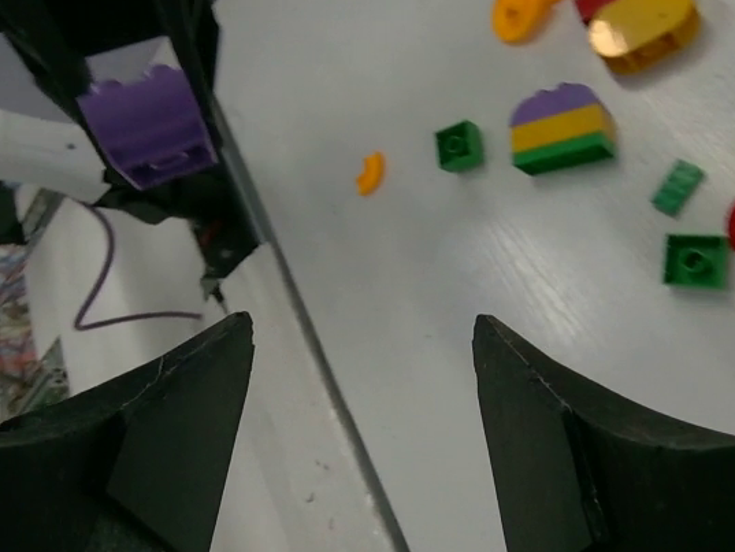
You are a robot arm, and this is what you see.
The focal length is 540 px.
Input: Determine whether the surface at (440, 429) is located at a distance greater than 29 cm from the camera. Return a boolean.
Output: true
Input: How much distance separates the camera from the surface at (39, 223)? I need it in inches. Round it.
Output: 41
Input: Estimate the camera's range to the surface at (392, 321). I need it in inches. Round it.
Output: 19
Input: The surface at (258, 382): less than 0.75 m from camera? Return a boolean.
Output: true
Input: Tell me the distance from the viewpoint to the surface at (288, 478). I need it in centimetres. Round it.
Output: 54
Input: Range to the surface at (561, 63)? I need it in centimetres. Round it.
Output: 39
